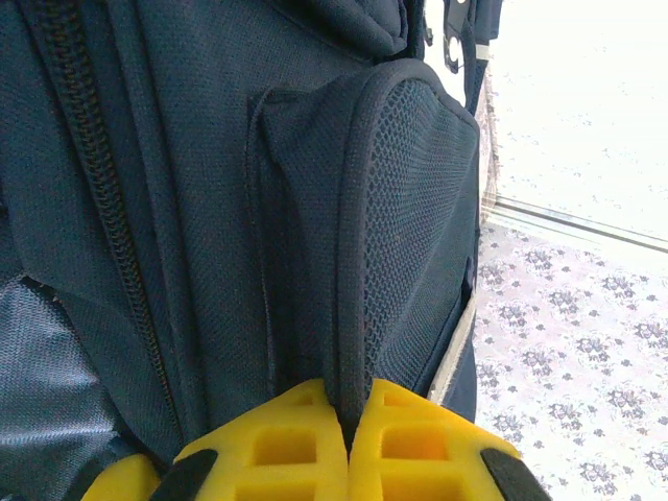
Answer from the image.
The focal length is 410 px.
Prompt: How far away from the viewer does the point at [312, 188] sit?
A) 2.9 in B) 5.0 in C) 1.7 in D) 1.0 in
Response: A

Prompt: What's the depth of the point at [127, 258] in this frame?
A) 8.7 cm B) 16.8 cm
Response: A

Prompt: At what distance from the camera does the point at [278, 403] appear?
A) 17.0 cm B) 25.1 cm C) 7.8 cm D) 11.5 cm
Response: C

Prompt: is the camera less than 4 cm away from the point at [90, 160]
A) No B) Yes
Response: A

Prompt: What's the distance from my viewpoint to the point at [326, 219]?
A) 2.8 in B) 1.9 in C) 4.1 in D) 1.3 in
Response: A

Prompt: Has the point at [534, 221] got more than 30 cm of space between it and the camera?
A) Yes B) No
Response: A

